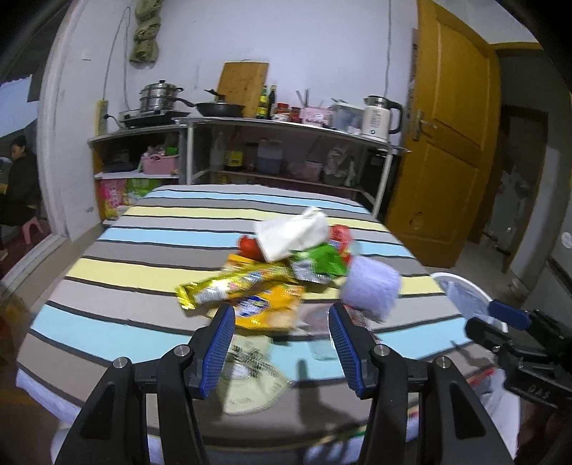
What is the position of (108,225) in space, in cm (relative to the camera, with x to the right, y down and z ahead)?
(-117.8, -16.7, 113.0)

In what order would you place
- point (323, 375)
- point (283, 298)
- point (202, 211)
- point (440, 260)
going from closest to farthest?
point (323, 375), point (283, 298), point (202, 211), point (440, 260)

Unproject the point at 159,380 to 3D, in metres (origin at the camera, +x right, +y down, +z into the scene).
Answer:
(-0.042, 0.044, 0.056)

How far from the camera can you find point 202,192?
51.0cm

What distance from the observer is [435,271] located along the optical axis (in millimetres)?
1342

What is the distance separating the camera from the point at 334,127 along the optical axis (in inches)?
43.40

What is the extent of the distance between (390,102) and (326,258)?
1034 millimetres

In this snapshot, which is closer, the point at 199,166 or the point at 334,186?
the point at 199,166

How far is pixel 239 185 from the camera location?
581 millimetres

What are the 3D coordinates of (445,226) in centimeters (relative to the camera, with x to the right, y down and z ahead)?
(113.1, -16.3, 121.9)

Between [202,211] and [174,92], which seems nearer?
[202,211]

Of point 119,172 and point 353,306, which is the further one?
point 119,172

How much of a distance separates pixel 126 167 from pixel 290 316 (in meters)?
1.384

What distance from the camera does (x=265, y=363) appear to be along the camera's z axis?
6.28 inches

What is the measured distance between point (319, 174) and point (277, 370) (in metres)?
1.301

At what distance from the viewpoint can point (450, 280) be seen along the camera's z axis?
1.376ft

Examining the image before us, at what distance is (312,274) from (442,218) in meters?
1.419

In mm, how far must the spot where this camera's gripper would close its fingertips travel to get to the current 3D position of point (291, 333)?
89

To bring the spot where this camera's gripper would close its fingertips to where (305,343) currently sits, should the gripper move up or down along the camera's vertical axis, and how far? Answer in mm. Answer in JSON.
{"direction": "down", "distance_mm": 55}

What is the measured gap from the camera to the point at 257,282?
8.49 inches

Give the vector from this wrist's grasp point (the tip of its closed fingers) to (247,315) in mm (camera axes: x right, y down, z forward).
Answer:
(-34, 27, 68)

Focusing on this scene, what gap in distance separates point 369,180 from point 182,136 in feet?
3.699

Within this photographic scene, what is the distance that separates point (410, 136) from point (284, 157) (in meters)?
0.782

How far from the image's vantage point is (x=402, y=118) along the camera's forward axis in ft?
2.687

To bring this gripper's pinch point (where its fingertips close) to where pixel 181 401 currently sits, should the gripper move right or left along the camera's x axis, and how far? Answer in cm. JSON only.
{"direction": "left", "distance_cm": 3.1}

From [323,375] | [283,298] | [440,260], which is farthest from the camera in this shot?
[440,260]

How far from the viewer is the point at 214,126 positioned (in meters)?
1.189
